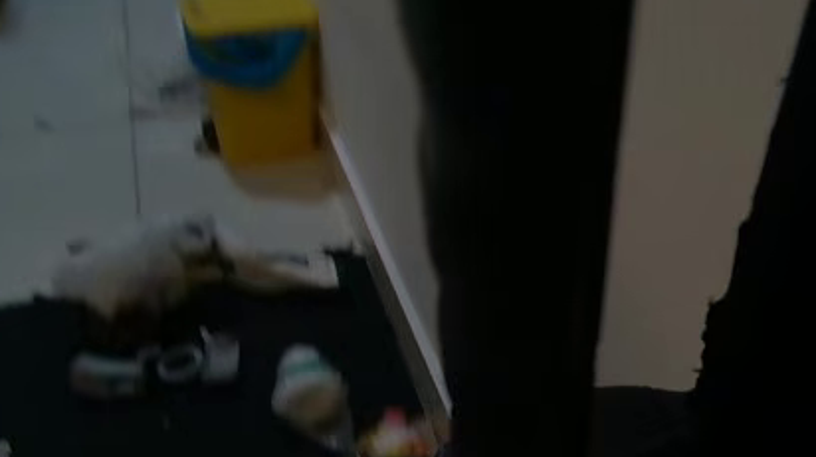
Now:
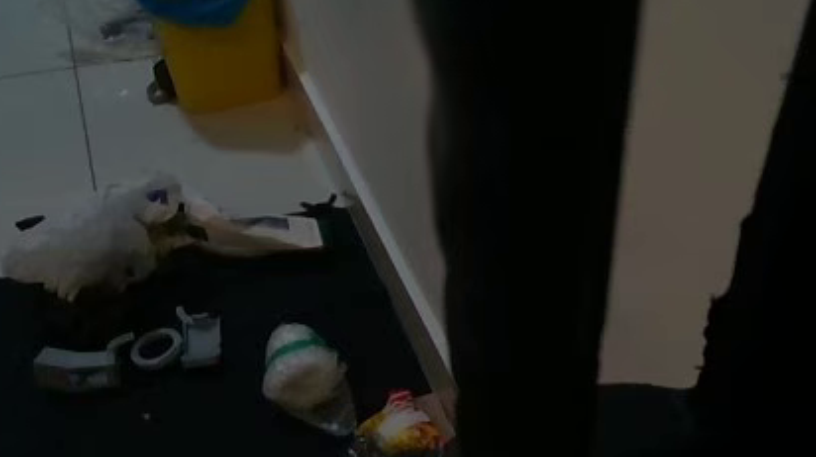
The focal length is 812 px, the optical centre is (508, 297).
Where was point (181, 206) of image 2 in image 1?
[213, 240]
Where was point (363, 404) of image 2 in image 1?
[360, 421]
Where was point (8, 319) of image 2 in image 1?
[52, 331]
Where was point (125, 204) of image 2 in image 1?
[164, 233]
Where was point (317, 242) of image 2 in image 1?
[333, 280]
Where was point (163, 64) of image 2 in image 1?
[210, 121]
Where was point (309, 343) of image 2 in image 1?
[317, 364]
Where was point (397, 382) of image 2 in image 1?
[392, 401]
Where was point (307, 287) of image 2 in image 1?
[321, 320]
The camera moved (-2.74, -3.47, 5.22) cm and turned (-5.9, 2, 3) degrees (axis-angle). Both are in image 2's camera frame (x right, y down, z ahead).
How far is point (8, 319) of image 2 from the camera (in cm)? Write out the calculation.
In image 1: (52, 331)
Lens distortion: small
Without the rotation = (52, 331) rotated by (5.9, -2, -3) degrees = (14, 272)
Shift in y = 272 - 319 = -47 px
Pixels from centre = 272 - 297 = -25 px
Depth = (focal length × move down - pixels from centre × move ahead) / shift = (812 × (-3.47) - (-25) × 5.22) / (-47) = (-2817.64 - (-130.5)) / (-47) = -2687.14 / (-47) = 57.2 cm
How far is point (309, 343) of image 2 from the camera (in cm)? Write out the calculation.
In image 1: (317, 364)
Lens distortion: small
Without the rotation = (317, 364) rotated by (5.9, -2, -3) degrees = (289, 291)
Shift in y = 291 - 343 = -52 px
Pixels from centre = 291 - 297 = -6 px
Depth = (focal length × move down - pixels from centre × move ahead) / shift = (812 × (-3.47) - (-6) × 5.22) / (-52) = (-2817.64 - (-31.32)) / (-52) = -2786.32 / (-52) = 53.6 cm
